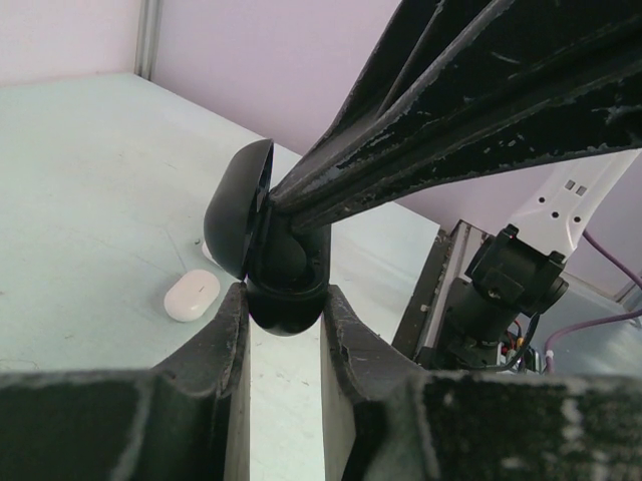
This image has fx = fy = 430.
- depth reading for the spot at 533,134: 8.6 cm.
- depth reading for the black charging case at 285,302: 11.6 cm.
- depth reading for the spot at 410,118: 9.0 cm.
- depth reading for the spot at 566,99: 8.0 cm.
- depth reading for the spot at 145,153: 63.3 cm.
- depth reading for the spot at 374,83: 12.1 cm.
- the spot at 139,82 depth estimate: 84.9 cm.
